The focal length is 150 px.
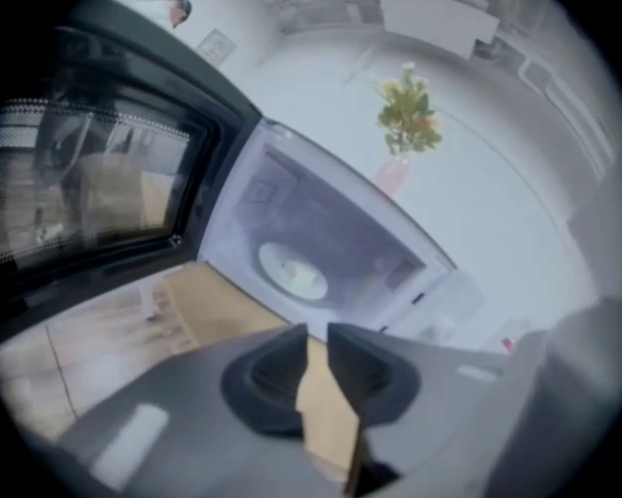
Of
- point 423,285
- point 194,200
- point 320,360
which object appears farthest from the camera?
point 320,360

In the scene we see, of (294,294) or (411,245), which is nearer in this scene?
(411,245)

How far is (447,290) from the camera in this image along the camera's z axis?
6.39 inches

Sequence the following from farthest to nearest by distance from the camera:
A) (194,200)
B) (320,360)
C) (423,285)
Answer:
(320,360) → (423,285) → (194,200)

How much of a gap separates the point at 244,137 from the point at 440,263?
305 millimetres

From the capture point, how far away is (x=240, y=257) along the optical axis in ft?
0.798

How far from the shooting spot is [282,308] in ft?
0.774

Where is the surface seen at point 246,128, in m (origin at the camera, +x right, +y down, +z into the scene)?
(-0.076, -0.140, 0.143)

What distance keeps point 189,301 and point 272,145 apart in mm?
236

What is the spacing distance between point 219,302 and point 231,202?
0.150 metres

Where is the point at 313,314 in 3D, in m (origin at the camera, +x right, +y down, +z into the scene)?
(0.004, 0.109, 0.241)

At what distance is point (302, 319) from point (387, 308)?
0.135m

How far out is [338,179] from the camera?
168 millimetres

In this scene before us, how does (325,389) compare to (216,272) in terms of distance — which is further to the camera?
(216,272)

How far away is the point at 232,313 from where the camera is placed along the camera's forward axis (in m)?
0.205

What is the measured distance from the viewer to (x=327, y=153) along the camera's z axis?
0.521 ft

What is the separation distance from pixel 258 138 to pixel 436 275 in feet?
0.994

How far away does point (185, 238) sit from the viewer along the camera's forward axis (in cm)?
17.5

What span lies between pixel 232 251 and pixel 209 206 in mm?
86

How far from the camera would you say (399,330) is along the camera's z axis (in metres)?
0.197

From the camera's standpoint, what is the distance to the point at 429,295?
0.595ft

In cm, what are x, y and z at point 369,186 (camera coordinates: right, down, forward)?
(6.8, -7.3, 16.3)

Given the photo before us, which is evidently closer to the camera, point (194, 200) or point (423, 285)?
point (194, 200)
